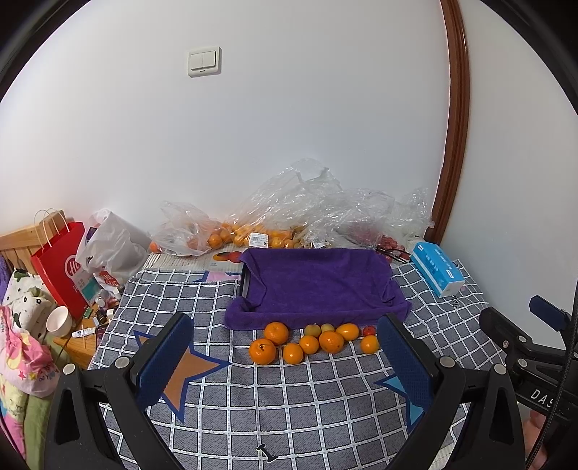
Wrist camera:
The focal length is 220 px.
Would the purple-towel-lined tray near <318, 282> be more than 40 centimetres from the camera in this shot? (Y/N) Y
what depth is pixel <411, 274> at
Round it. 50 centimetres
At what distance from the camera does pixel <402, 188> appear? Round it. 64 centimetres
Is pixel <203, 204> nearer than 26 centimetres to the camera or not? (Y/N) N
